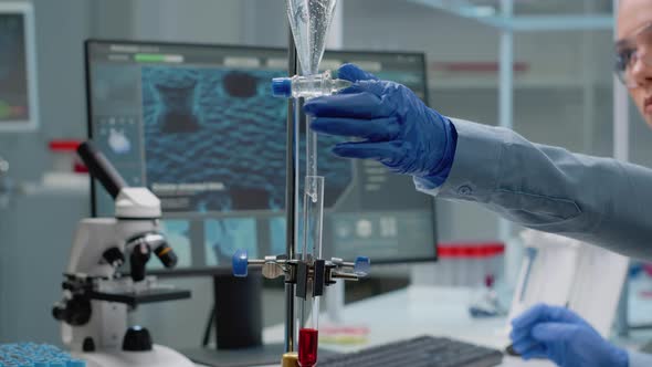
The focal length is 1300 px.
| distance between the spot at (202, 114) and the blue latex glove near (387, 126) | 2.1ft |
| the computer monitor near (242, 154) distance from viewpoint | 6.5ft |
| the blue latex glove near (387, 126) z distance from camera | 4.5ft |
| proximity winner the spot at (301, 70) vs the spot at (202, 114) | The spot at (301, 70) |
